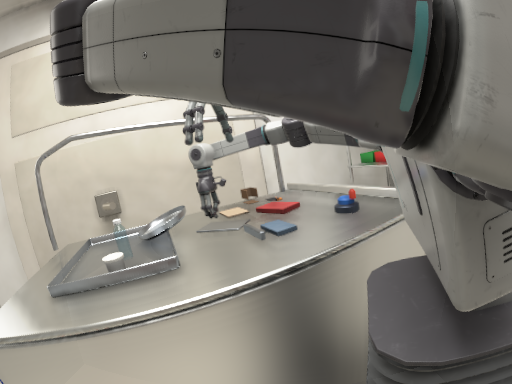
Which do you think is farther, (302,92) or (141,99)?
(141,99)

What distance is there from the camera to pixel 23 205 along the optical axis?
3.891ft

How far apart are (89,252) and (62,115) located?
103.5 centimetres

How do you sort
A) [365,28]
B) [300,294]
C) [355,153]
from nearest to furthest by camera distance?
1. [365,28]
2. [300,294]
3. [355,153]

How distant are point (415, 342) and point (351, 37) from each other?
0.372 metres

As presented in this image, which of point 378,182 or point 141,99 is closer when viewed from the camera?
point 141,99

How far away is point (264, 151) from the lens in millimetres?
1946

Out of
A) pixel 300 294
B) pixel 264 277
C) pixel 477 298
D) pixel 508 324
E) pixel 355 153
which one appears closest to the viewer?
pixel 477 298

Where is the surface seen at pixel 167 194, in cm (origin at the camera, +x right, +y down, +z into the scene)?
(-58.0, 1.6, 160.0)

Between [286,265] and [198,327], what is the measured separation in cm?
22.8

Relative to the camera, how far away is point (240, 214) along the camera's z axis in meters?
1.098

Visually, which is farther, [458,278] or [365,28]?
[458,278]

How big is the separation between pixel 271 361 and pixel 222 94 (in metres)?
0.632

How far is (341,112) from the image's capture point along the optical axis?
0.089m

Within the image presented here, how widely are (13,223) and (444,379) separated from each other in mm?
2120

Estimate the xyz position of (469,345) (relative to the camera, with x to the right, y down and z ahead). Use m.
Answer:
(0.281, 0.202, 0.207)

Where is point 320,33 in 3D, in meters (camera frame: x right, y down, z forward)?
(0.023, -0.058, 0.078)

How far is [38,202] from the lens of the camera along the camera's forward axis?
123.6 centimetres

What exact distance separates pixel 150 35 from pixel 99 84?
6.8 cm

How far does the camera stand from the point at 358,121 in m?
0.087

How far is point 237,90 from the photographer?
106mm

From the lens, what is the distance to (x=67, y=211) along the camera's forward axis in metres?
1.328

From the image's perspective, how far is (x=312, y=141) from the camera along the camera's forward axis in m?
0.761
